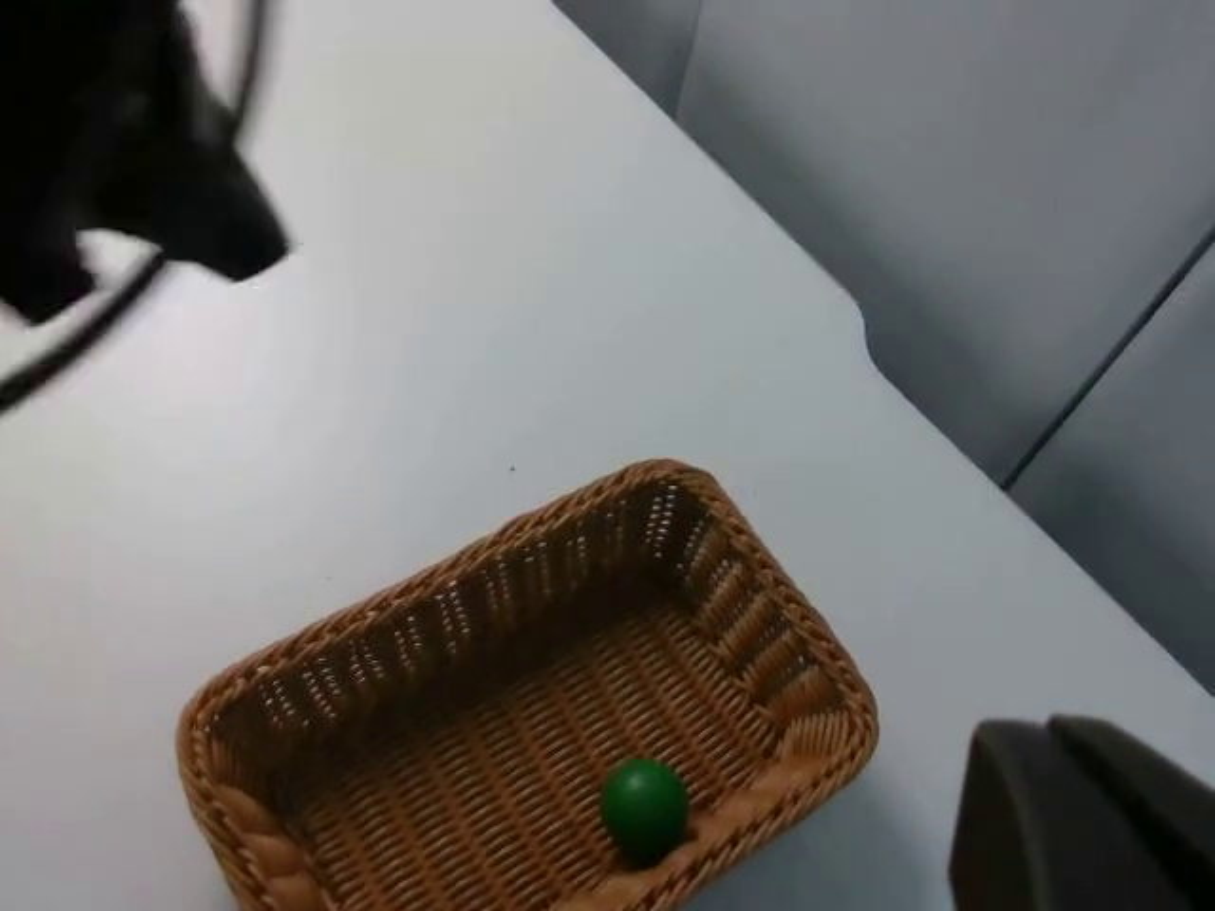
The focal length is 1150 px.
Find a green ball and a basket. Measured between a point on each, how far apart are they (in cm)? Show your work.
Green ball: at (642, 801), depth: about 53.8 cm
Basket: at (411, 754), depth: about 57.6 cm
Difference in the image plane: about 11.5 cm
Depth difference = 57.6 - 53.8 = 3.8 cm
Distance = sqrt(difference in the image plane^2 + depth difference^2) = sqrt(11.5^2 + 3.8^2) = 12.1 cm
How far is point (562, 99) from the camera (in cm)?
85.0
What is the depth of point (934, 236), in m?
0.76
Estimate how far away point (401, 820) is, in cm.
55.9
